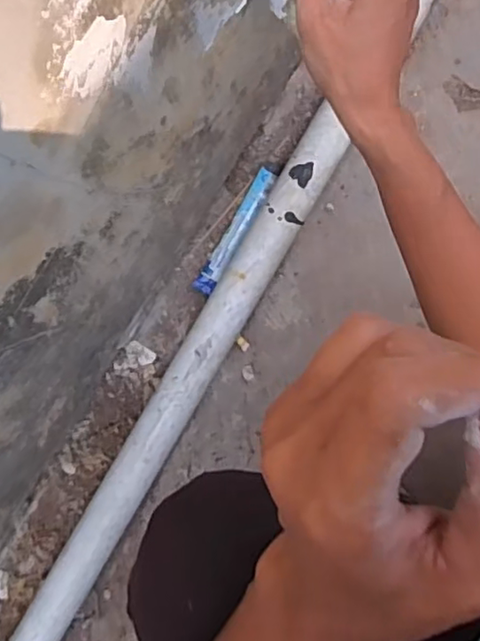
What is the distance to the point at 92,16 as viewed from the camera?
0.970 ft

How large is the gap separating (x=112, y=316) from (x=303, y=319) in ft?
0.680

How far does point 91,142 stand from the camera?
371 millimetres

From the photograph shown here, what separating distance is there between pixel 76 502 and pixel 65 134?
20.38 inches

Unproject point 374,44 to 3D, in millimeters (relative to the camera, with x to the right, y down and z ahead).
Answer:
(74, -153, 317)

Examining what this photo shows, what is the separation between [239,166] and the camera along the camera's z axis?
0.671 metres

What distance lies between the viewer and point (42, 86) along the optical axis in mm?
297

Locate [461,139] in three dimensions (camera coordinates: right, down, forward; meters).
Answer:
(0.240, -0.198, 0.634)

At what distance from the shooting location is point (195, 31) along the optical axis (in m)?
0.394

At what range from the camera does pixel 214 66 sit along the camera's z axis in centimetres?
45.2

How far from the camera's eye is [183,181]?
0.546 metres

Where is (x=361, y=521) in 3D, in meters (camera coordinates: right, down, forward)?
(0.030, 0.048, 0.161)

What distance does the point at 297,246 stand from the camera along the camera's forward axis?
672 mm

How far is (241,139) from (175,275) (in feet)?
0.565

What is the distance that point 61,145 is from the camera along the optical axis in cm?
34.4

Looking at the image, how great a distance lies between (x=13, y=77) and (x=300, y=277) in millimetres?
440

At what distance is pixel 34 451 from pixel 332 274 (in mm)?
365
